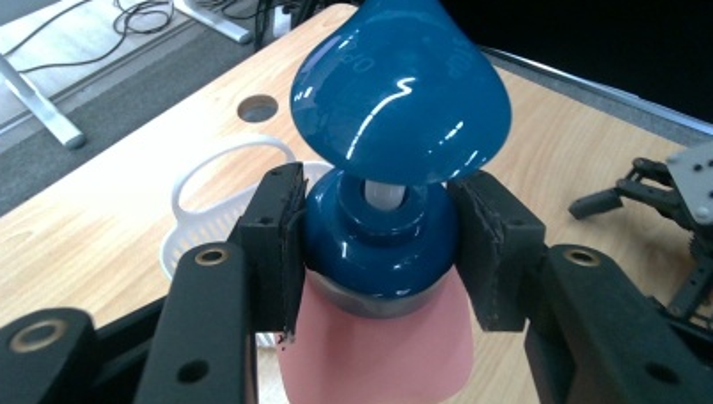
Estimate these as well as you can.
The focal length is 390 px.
[request] Please report the distance between the lens and the basket at (208, 220).
[reply] The distance between the lens and the basket at (208, 220) is 10.6 in.
[request] Answer this for the image: the surface at (68, 330) closer to the camera than the surface at (628, 256)?
[reply] Yes.
[request] If you measured from the camera, would the surface at (341, 240) or the surface at (48, 158) be closer?
[reply] Of the surface at (341, 240) and the surface at (48, 158), the one in front from the camera's view is the surface at (341, 240).
